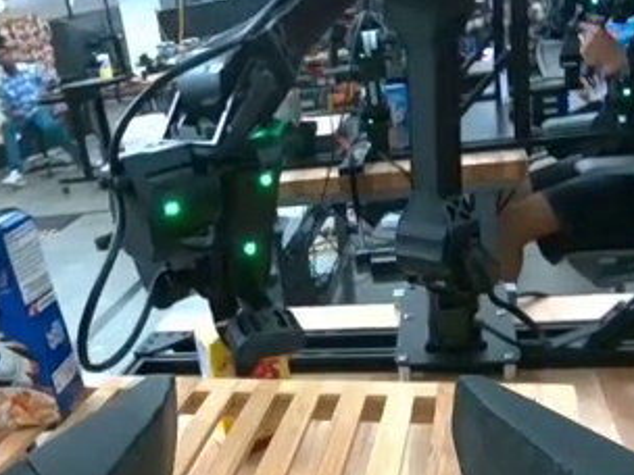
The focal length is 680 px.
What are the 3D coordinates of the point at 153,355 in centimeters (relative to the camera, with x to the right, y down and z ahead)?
(-20.4, 14.7, 81.8)

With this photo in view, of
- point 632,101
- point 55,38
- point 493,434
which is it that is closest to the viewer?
point 493,434

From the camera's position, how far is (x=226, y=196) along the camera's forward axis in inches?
19.41

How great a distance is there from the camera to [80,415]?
1.315 ft

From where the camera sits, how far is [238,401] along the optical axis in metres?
0.401

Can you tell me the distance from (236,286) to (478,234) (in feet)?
0.926

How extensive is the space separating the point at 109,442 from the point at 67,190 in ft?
18.679

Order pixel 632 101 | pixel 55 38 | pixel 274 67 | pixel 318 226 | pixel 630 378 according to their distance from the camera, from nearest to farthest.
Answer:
pixel 274 67 < pixel 630 378 < pixel 632 101 < pixel 318 226 < pixel 55 38

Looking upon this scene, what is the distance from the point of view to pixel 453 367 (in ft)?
2.337

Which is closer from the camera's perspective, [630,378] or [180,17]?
[630,378]

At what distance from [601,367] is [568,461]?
694 millimetres

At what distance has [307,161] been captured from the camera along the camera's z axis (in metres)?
2.039

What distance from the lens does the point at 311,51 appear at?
52.7 centimetres

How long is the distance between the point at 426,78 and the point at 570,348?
313mm

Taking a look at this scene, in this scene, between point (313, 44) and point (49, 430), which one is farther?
point (313, 44)

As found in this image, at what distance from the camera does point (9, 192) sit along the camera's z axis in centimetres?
507.9

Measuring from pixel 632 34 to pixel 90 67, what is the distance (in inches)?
166.34

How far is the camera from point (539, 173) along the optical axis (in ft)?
7.011

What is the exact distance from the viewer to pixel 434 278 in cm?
69.4

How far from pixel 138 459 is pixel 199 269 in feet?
1.442

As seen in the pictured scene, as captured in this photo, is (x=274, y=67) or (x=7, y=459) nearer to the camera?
(x=7, y=459)

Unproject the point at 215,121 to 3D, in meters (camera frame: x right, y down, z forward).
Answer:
(-0.074, -0.082, 0.487)

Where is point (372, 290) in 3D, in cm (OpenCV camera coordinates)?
(20.9, 21.2, 266.1)
